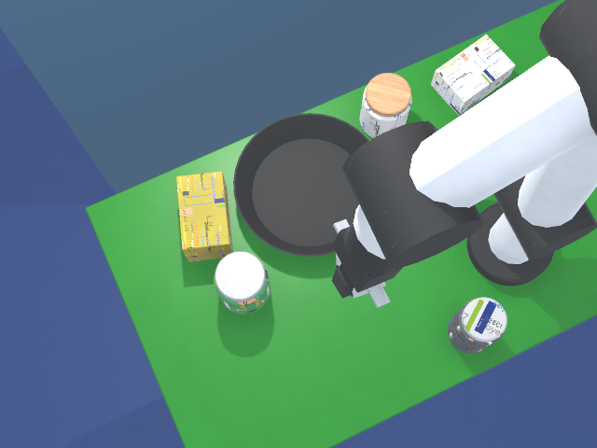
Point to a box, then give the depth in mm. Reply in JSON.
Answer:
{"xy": [472, 75], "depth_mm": 1268}

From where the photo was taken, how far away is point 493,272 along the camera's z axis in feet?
3.899

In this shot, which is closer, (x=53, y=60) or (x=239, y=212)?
(x=239, y=212)

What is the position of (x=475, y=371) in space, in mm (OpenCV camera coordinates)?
(268, 224, 1179)

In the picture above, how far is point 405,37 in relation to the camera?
207.2 cm

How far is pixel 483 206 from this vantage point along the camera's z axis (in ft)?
4.122

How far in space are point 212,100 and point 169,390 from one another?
913mm

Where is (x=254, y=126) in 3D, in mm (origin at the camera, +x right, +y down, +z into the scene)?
(-122, -269, 2147)

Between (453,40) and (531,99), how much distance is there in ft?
5.524

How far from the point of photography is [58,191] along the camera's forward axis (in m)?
2.224

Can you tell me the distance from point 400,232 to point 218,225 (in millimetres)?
512

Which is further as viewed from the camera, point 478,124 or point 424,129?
point 424,129

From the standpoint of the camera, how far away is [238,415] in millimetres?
1162

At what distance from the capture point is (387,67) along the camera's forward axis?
86.40 inches

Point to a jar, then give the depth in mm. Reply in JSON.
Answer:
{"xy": [385, 104], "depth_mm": 1199}

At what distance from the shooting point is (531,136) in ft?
2.075

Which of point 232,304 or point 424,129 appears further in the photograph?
point 232,304

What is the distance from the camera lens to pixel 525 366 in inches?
81.48

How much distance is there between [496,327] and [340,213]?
31.2cm
